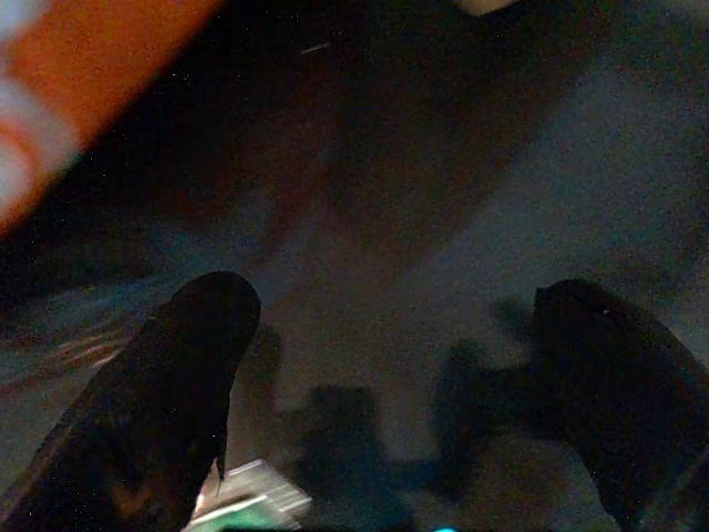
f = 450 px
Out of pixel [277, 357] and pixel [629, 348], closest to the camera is pixel [629, 348].
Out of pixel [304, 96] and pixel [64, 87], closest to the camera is pixel [64, 87].
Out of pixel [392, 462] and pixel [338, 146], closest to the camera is pixel [392, 462].
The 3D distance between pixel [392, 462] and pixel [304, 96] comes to 5.1 inches.
